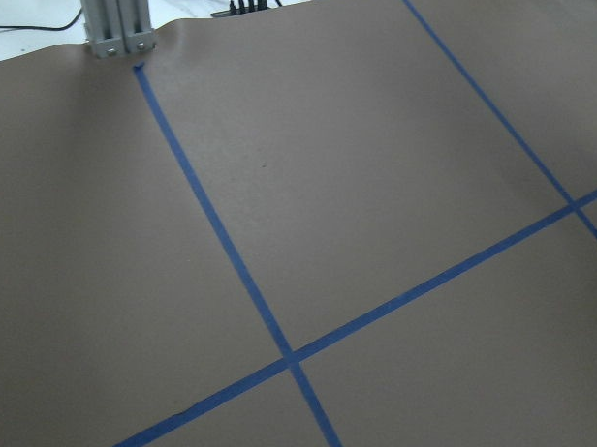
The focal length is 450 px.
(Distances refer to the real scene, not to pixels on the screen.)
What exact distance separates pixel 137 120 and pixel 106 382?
0.846 ft

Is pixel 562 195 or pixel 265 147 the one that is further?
pixel 562 195

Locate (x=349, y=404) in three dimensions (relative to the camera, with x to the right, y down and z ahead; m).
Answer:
(0.043, 0.154, 0.382)

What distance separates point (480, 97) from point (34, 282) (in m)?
0.547

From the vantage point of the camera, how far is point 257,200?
1.481 feet

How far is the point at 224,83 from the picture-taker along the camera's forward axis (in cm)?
50.9

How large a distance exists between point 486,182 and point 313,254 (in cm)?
23.5

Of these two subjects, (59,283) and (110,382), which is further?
(59,283)

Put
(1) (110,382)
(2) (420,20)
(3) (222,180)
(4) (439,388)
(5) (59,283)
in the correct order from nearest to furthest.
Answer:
(1) (110,382) < (5) (59,283) < (4) (439,388) < (3) (222,180) < (2) (420,20)

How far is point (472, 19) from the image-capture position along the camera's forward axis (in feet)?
2.158

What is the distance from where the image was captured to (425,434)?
0.383 m

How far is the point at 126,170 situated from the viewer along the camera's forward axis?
437mm

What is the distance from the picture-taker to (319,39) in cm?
57.3

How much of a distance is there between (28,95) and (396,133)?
39.5 cm

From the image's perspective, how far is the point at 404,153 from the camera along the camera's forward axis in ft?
1.700

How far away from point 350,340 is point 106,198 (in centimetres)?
26.1

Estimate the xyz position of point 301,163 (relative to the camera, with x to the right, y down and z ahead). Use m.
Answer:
(0.004, -0.065, 0.483)

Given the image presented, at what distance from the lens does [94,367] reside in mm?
355

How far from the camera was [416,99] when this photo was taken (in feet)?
1.840

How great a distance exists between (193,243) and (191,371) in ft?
0.375

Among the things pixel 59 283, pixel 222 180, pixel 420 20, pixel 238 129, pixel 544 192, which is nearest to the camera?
pixel 59 283

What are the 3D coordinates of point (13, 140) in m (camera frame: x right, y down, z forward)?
(-0.271, -0.079, 0.426)
